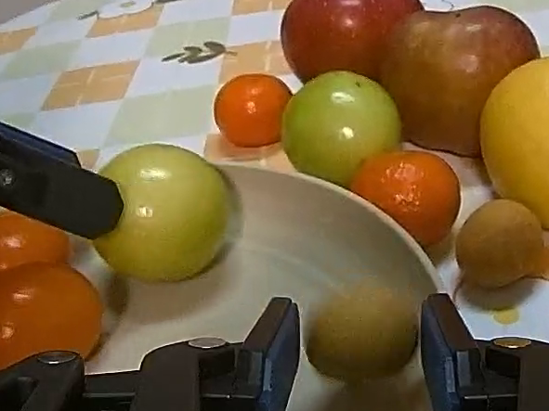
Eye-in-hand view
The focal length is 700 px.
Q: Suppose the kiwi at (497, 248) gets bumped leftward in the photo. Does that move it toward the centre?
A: yes
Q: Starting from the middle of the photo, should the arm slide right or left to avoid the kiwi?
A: left
